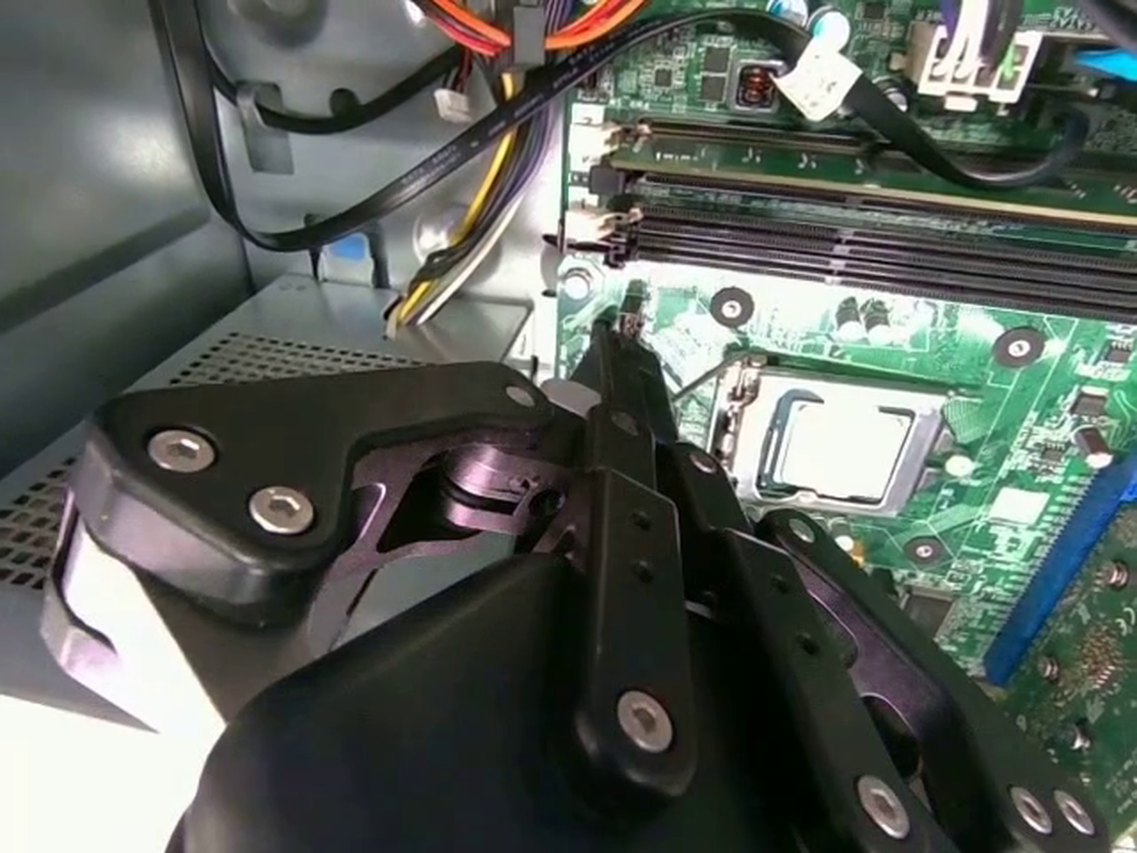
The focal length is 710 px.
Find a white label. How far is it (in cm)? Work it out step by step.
Position in the image: (823, 75)
Edges: (799, 61), (840, 100)
Span in pixels = sqrt((840 - 799)**2 + (100 - 61)**2) = 57 px
Physical span ~ 1.2 cm
Depth = focal length * physical span / span in pixels = 710 * 1.2 / 57 = 14.9 cm
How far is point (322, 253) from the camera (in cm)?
22.5
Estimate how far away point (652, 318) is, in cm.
20.3
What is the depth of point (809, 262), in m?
0.178
